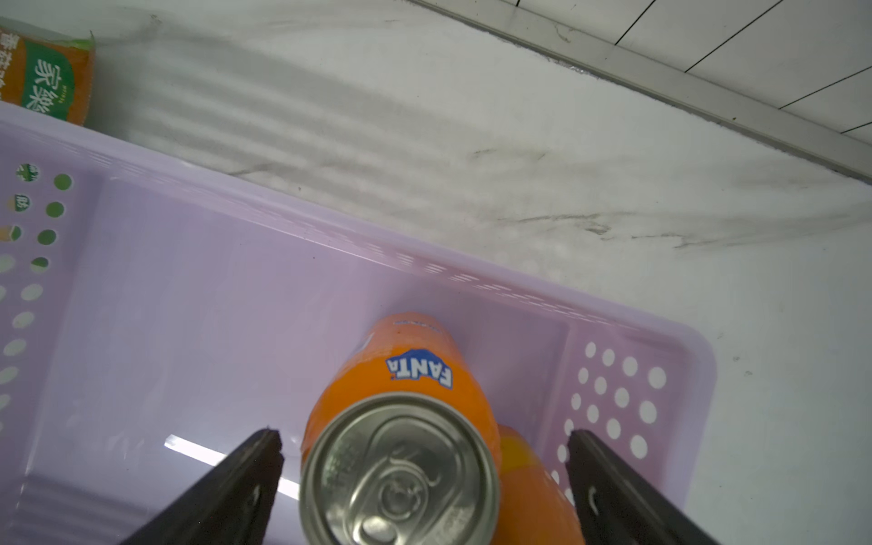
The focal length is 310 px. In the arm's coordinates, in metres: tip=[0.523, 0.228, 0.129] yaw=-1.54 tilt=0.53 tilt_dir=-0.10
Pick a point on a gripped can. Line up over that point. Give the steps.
Gripped can: pixel (401, 439)
Going straight down, the gripper lands at: (427, 446)
Offset right in the image ≈ -0.008 m
Offset up in the image ≈ 0.007 m
Image right, in the arm's axes = (cos(yaw), sin(yaw)) = (cos(-1.54), sin(-1.54)) = (0.031, -1.000)
Image up, in the arm's axes = (-sin(yaw), cos(yaw)) = (1.000, 0.031)
Move = offset right · image right + offset up · image up = -0.008 · (0.031, -1.000) + 0.007 · (1.000, 0.031) = (0.007, 0.008) m
Target = tip + move = (0.523, 0.228) + (0.007, 0.008) = (0.530, 0.236) m
Distance to move = √(0.007² + 0.008²) = 0.011 m
Lined up to begin with (within 0.02 m)? 0.011 < 0.02, so yes
